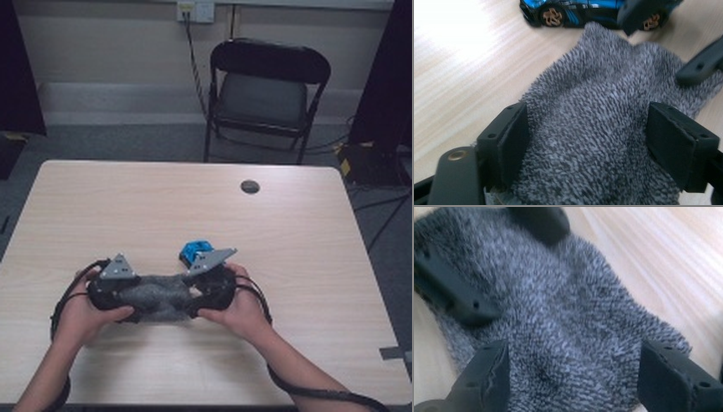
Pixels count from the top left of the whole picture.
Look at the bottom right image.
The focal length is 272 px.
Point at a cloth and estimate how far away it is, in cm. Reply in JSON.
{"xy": [561, 338], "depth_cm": 10.9}
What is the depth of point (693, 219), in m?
0.194
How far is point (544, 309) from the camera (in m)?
0.120
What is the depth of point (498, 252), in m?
0.140
